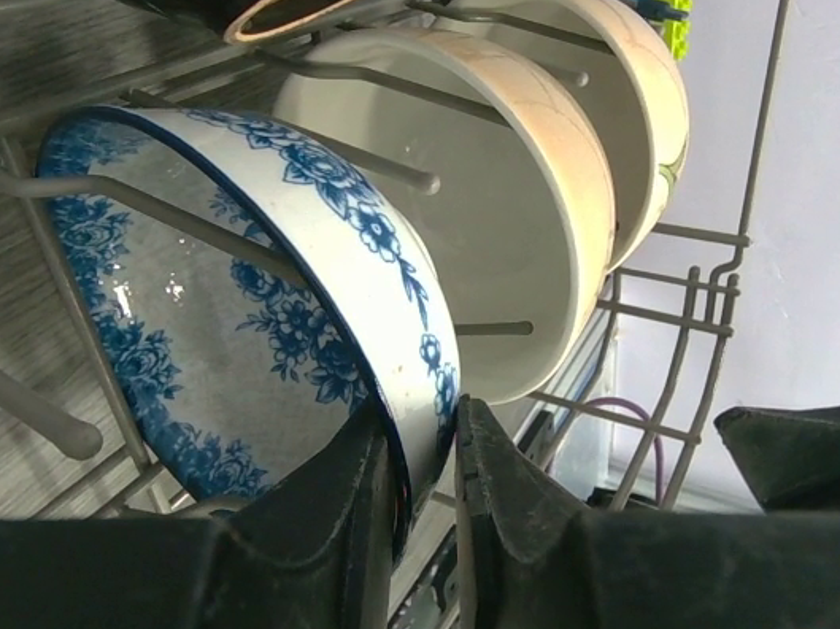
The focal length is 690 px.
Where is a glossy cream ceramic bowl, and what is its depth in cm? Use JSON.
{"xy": [475, 229], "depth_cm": 22.1}
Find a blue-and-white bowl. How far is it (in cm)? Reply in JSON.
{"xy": [251, 356], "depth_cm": 19.4}
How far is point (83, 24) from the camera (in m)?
0.187
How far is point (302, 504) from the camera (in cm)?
8.2
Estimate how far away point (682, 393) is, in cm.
79.4
